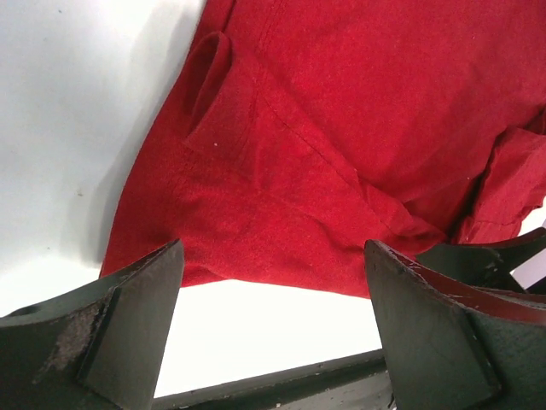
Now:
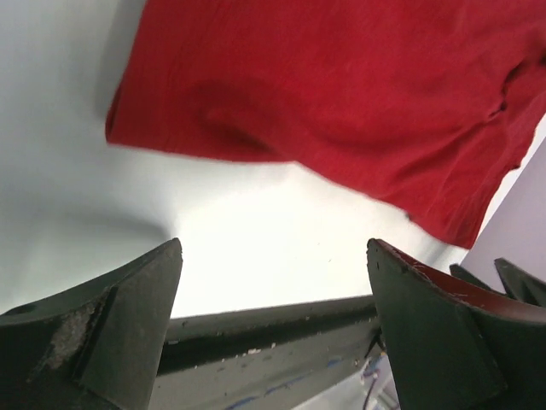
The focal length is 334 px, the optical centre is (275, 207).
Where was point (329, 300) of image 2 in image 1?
[335, 358]
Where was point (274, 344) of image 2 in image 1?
[279, 404]
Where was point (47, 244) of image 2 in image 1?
hidden
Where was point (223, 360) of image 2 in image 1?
out of view
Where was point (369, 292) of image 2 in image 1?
[380, 346]
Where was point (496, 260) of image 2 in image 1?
hidden
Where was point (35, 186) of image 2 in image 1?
hidden
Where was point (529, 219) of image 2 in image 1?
out of view
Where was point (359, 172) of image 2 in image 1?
[332, 262]
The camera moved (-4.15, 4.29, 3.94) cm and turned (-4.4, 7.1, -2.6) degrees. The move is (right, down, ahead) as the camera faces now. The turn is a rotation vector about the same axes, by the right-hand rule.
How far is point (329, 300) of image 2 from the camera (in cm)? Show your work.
Same point in image 1: (335, 358)
Lens distortion: small
With the camera's turn undone = (335, 358) rotated by (4.4, -7.1, 2.6) degrees = (286, 328)
Disparity in x = 286 - 329 = -43 px
Pixels from centre = 286 - 275 = 11 px
Depth = (focal length * move right - pixels from centre * move ahead) / disparity = (334 * (-4.15) - 11 * 3.94) / (-43) = (-1386.1 - 43.34) / (-43) = -1429.44 / (-43) = 33.2 cm
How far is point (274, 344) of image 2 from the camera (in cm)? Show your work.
Same point in image 1: (279, 404)
Lens distortion: small
With the camera's turn undone = (279, 404) rotated by (4.4, -7.1, 2.6) degrees = (230, 371)
Disparity in x = 230 - 274 = -44 px
Pixels from centre = 230 - 275 = -45 px
Depth = (focal length * move right - pixels from centre * move ahead) / disparity = (334 * (-4.15) - (-45) * 3.94) / (-44) = (-1386.1 - (-177.3)) / (-44) = -1208.8 / (-44) = 27.5 cm
